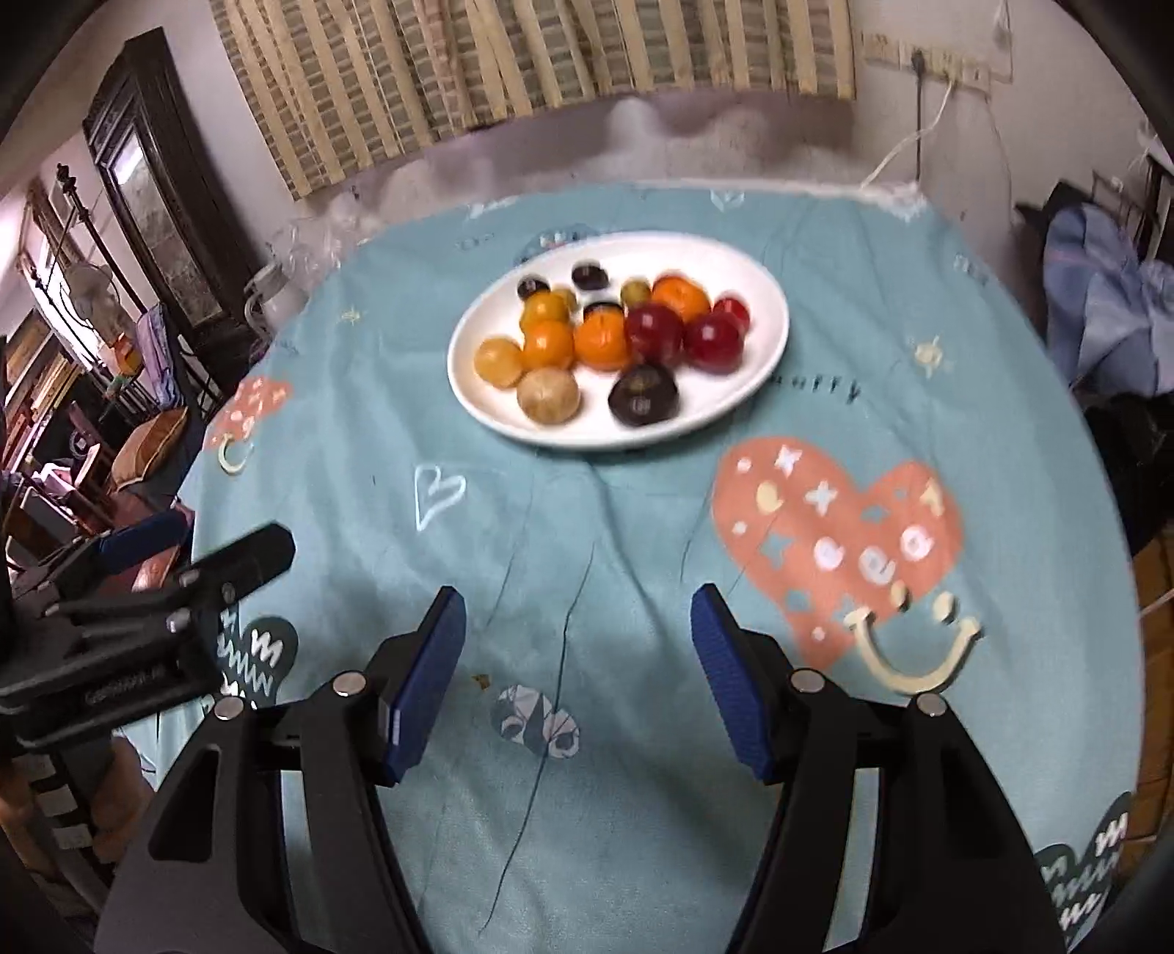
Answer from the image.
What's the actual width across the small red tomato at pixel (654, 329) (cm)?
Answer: Somewhere near 3.7 cm.
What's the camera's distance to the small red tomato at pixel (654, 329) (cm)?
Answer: About 26.6 cm.
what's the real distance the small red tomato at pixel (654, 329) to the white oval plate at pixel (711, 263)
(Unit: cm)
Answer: Best guess: 13.5 cm.
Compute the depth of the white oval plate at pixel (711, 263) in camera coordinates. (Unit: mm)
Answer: Approximately 342 mm.
